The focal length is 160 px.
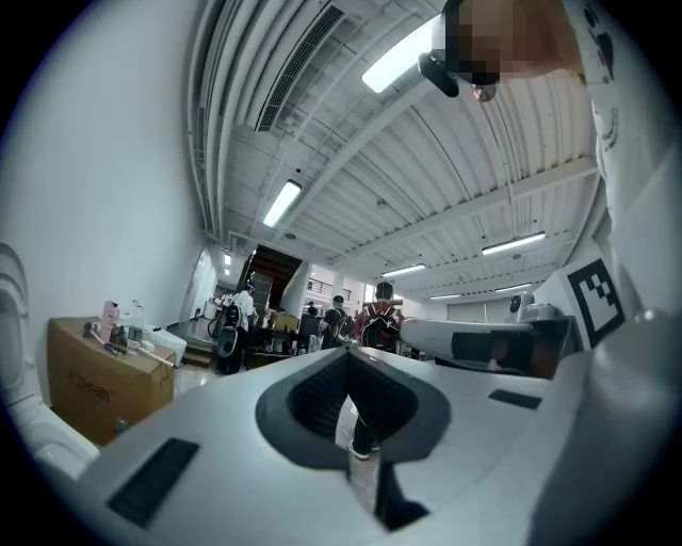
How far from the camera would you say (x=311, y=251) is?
13.286 feet

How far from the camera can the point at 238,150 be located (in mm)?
1533

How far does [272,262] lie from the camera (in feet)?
14.15

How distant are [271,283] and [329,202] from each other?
232.4 centimetres

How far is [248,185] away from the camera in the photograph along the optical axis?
2.10 meters

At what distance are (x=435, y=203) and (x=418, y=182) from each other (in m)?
0.47

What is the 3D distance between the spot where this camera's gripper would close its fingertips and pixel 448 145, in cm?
204.8

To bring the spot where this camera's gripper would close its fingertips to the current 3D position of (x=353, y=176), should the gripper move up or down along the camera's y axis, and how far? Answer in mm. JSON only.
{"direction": "up", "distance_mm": 1250}

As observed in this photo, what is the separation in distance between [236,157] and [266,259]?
288.5 centimetres

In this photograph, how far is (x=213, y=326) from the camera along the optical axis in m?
3.22

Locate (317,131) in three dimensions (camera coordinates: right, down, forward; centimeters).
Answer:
(-27.6, -144.1, 134.6)

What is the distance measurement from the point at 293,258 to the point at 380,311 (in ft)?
11.77

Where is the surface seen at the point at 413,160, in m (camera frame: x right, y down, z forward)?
(0.780, -1.235, 1.507)

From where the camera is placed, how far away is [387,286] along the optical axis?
4.845 ft

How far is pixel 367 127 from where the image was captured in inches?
44.27

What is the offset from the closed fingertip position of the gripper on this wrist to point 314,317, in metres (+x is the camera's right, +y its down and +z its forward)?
(-0.766, 1.155, 3.994)

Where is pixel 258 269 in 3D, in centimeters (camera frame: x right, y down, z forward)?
(-238.2, -5.7, 419.4)

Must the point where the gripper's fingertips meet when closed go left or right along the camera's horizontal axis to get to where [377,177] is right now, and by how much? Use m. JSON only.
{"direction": "right", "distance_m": 0.414}

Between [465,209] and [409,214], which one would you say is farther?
[409,214]

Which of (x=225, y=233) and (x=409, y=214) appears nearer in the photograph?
(x=409, y=214)

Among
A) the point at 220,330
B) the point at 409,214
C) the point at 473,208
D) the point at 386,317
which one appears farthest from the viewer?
the point at 220,330

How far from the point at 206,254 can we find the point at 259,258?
161.4cm

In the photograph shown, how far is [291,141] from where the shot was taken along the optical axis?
1455 millimetres

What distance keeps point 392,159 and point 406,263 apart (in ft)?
9.56

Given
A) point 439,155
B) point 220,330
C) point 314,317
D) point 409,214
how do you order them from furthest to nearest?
point 314,317 → point 220,330 → point 409,214 → point 439,155

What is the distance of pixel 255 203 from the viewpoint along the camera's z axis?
2499mm

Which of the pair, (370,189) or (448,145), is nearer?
(448,145)
